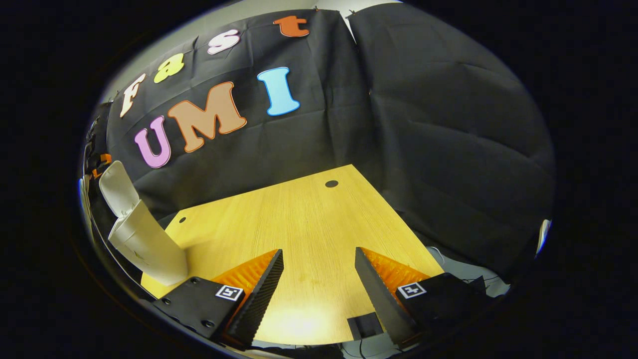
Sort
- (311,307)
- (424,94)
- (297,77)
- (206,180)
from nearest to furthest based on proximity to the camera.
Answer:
(311,307) → (424,94) → (297,77) → (206,180)

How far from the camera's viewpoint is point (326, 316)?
0.724 ft

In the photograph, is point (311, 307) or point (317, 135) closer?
point (311, 307)

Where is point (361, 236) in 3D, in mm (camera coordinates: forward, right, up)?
(394, 118, -118)

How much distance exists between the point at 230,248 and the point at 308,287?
307 mm

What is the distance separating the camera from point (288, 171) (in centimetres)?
87.7

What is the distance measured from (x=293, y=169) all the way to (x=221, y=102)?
0.58 m

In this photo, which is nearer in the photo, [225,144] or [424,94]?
[424,94]

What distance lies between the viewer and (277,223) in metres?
0.53

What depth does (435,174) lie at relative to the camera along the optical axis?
2.217 ft

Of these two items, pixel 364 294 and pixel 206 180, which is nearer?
pixel 364 294

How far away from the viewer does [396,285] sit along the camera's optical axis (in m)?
0.08

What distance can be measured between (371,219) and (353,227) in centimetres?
5.9

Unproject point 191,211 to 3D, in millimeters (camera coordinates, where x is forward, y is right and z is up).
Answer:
(782, -749, -109)

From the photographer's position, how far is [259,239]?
47.3cm

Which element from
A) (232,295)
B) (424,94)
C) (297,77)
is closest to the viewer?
(232,295)

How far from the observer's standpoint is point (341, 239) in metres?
0.40

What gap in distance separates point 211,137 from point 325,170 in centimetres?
66.6

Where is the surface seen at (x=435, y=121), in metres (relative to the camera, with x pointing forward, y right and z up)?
(0.521, 0.548, 0.380)

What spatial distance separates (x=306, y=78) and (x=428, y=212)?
1.11 metres

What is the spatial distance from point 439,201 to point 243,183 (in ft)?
3.60

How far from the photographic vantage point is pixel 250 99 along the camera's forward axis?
63.8cm

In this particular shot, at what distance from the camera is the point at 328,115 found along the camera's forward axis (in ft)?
2.56
